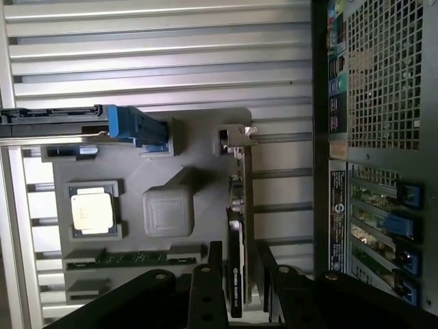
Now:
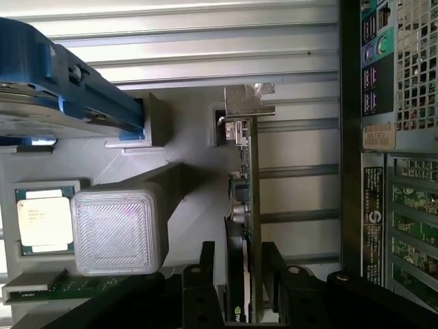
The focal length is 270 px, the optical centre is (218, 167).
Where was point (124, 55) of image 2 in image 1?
[149, 84]
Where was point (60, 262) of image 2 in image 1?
[102, 241]
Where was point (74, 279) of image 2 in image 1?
[113, 255]
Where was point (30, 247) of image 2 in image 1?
[80, 230]
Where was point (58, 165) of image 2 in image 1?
[99, 169]
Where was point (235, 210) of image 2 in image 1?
[233, 202]
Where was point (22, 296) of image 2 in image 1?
[76, 266]
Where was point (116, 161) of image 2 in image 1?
[143, 166]
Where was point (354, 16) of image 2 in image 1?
[324, 57]
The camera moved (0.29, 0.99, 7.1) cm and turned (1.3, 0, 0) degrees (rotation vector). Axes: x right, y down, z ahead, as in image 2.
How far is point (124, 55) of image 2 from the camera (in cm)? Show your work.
Match in image 1: (149, 84)
Lens distortion: small
Corrected for the turn = (149, 84) rotated by (-1.3, 0, 0) degrees = (149, 91)
Shift in y = 91 − 55 = 36 px
Pixels from centre = 91 − 167 = -76 px
Depth = (focal length × move down − pixels from centre × move ahead) / shift = (270 × 0.99 − (-76) × 7.1) / 36 = (267.3 − (-539.6)) / 36 = 806.9 / 36 = 22.4 cm
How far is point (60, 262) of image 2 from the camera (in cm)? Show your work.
Match in image 1: (102, 241)
Lens distortion: small
Corrected for the turn = (102, 241) rotated by (-1.3, 0, 0) degrees = (101, 248)
Shift in x = 101 − 60 = 41 px
Pixels from centre = 101 − 218 = -117 px
Depth = (focal length × move right − pixels from centre × move ahead) / shift = (270 × 0.29 − (-117) × 7.1) / 41 = (78.3 − (-830.7)) / 41 = 909 / 41 = 22.2 cm
